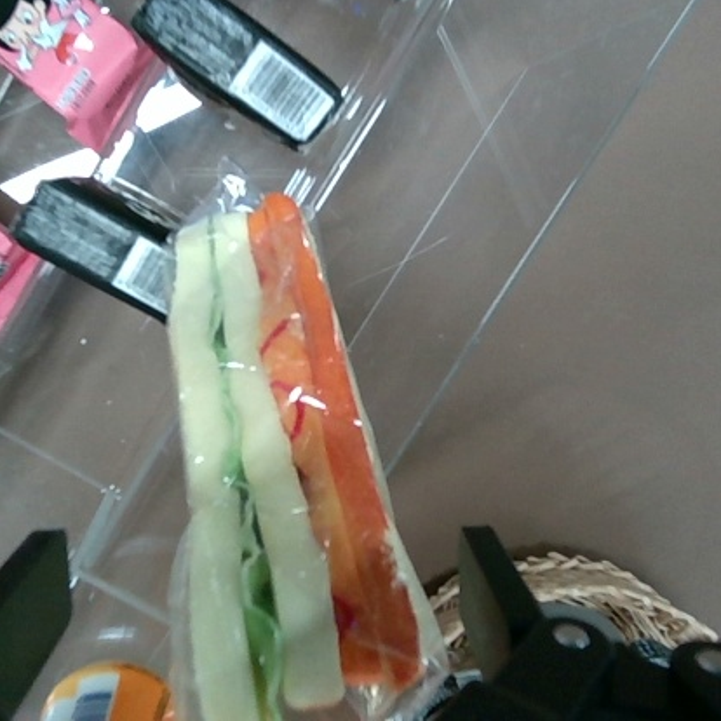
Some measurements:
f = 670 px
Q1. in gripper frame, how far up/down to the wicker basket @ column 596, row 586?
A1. Down: 12.0 cm

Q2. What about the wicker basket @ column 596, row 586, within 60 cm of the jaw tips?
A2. Yep

